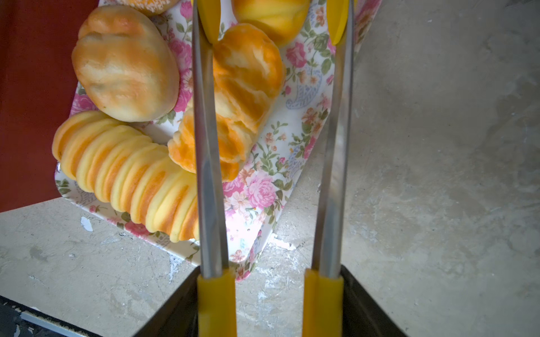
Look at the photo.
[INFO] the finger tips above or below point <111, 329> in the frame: above
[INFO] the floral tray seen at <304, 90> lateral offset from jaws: right by 3 cm
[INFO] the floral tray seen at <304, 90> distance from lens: 17 cm
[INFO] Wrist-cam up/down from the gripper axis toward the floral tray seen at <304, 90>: up
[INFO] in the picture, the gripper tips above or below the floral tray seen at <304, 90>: below
